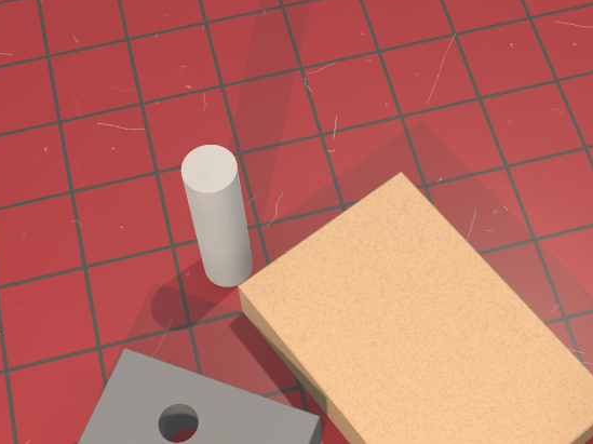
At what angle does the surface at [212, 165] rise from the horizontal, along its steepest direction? 0 degrees.
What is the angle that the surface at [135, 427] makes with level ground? 0 degrees.
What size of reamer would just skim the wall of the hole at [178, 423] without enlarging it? 0.6 inches.
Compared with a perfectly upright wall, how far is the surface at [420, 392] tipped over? 90 degrees.
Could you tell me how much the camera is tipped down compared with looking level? 62 degrees.
